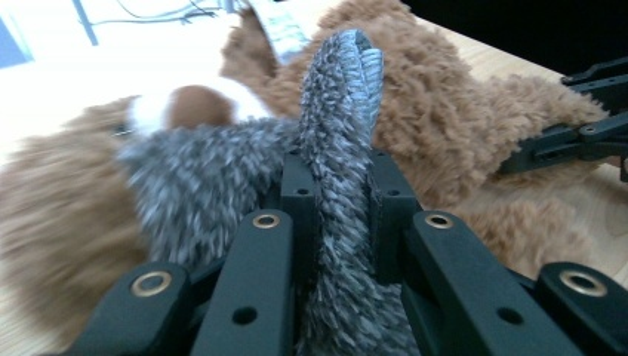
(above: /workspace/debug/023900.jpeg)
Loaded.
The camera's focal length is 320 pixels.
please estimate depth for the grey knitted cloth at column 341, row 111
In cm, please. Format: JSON {"value_cm": 10.2}
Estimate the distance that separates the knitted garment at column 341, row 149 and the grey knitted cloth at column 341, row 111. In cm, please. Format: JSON {"value_cm": 1.3}
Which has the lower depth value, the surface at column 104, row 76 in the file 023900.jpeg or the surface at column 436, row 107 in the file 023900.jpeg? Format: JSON {"value": "surface at column 436, row 107 in the file 023900.jpeg"}
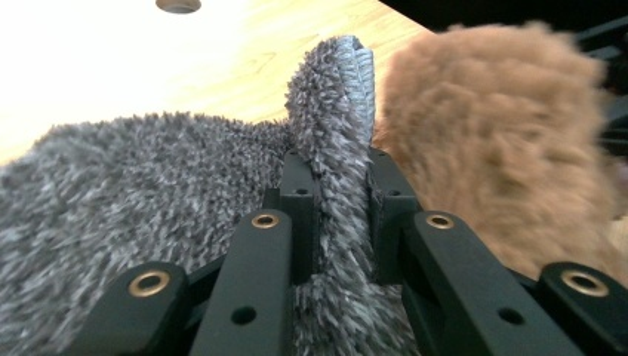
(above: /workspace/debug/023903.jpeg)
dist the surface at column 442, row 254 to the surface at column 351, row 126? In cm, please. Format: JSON {"value_cm": 5.3}
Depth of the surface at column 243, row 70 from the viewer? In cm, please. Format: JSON {"value_cm": 32.0}
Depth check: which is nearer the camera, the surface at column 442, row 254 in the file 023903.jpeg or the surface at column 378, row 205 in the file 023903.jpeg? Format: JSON {"value": "surface at column 442, row 254 in the file 023903.jpeg"}
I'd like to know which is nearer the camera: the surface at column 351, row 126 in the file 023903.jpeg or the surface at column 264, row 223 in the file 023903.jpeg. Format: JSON {"value": "surface at column 264, row 223 in the file 023903.jpeg"}
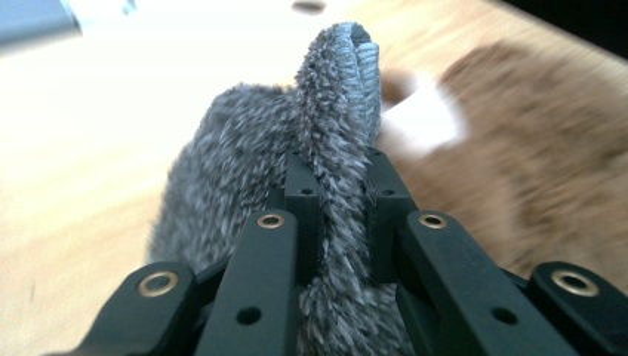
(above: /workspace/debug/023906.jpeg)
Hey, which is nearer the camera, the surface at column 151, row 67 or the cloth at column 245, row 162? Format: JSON {"value": "cloth at column 245, row 162"}
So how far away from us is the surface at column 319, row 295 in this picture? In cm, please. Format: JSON {"value_cm": 8.2}
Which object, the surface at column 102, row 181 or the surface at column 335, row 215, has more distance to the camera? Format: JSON {"value": "surface at column 102, row 181"}
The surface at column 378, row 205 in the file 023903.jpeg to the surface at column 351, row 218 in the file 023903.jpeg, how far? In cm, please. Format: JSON {"value_cm": 1.0}
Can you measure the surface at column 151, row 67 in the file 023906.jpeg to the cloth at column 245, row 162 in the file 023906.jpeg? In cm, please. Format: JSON {"value_cm": 28.9}
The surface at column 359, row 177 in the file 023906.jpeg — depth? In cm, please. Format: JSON {"value_cm": 9.2}
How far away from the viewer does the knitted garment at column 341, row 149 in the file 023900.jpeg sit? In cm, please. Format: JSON {"value_cm": 9.7}
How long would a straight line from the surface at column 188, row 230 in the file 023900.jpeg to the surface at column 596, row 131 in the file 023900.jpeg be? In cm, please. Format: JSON {"value_cm": 23.0}
